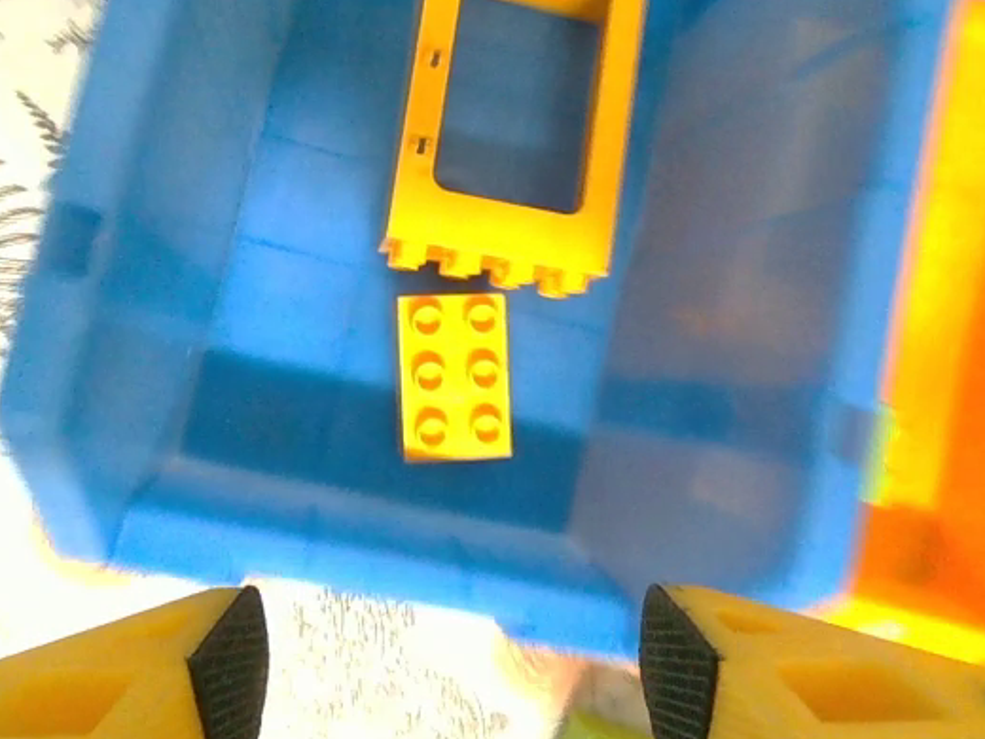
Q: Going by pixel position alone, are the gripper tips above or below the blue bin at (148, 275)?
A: below
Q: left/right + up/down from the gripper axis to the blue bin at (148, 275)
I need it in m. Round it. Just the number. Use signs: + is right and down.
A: -0.06, -0.02
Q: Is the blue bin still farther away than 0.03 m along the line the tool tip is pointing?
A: yes
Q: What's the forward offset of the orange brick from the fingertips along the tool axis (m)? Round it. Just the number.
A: 0.12
